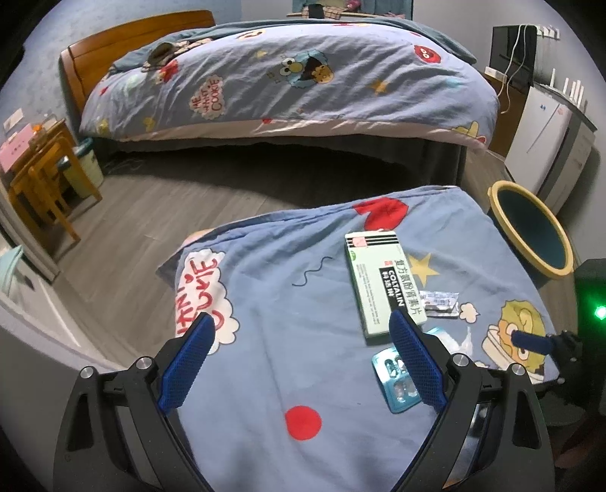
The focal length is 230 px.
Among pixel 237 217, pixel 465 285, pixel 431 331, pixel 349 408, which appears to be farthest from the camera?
pixel 237 217

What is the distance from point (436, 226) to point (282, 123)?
47.5cm

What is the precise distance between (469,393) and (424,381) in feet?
0.069

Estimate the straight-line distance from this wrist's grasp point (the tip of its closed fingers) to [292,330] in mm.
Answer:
117

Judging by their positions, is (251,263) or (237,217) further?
(237,217)

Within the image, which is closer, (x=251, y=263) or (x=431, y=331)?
(x=431, y=331)

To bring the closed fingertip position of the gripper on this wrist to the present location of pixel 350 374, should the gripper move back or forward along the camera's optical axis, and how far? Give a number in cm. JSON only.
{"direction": "forward", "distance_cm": 7.5}

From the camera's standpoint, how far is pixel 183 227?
0.660 meters

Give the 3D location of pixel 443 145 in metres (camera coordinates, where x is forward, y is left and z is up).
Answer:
(0.469, -0.355, 0.266)

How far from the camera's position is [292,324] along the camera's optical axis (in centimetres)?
24.0

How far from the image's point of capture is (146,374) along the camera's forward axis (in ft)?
0.190

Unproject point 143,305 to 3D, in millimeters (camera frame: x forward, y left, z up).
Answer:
(497, 420, -146)

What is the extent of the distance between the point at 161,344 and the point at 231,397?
1.217 ft

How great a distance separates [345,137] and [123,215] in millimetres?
866

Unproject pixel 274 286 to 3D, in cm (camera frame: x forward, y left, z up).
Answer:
(26.7, 3.3, -4.2)

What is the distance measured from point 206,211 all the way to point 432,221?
25.09 inches

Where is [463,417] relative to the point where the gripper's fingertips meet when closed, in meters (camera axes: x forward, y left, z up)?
(-0.090, -0.046, -0.013)

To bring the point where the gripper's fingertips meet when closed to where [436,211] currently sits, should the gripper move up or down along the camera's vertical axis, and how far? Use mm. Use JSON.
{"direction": "up", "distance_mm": 98}

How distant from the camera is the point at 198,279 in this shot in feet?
0.880

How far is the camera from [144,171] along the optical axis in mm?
907

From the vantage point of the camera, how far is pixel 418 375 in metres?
0.074

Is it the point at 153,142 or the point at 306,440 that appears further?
the point at 153,142

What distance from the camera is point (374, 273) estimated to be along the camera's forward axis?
0.254 metres

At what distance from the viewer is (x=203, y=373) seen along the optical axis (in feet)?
0.656

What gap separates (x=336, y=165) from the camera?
81.7cm

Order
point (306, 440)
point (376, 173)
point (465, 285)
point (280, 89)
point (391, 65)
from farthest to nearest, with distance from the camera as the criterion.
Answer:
point (376, 173), point (280, 89), point (391, 65), point (465, 285), point (306, 440)

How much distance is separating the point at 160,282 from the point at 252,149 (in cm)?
65.0
